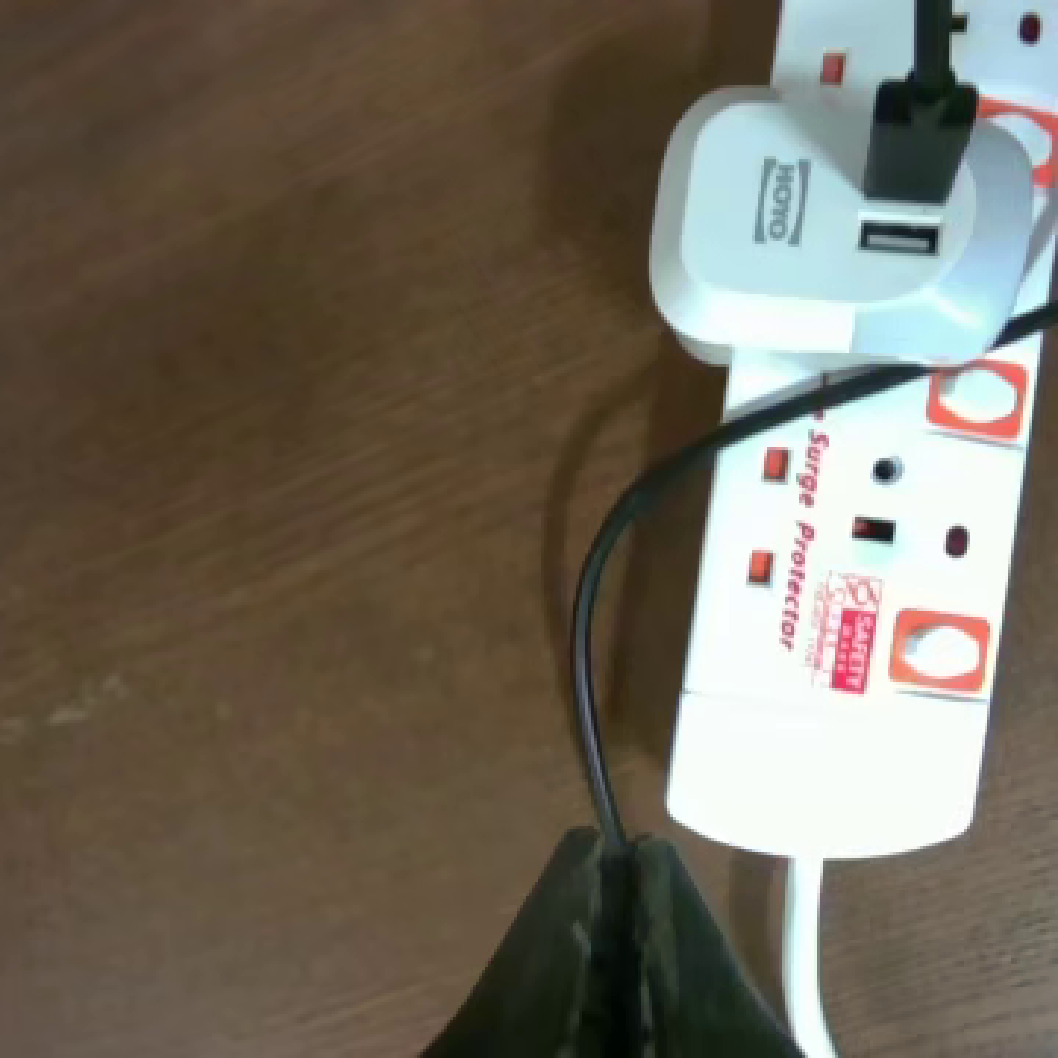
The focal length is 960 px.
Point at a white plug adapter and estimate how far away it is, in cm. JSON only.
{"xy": [821, 274], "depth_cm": 17.0}
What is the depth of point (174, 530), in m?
0.253
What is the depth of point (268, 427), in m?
0.250
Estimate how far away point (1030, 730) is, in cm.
22.1
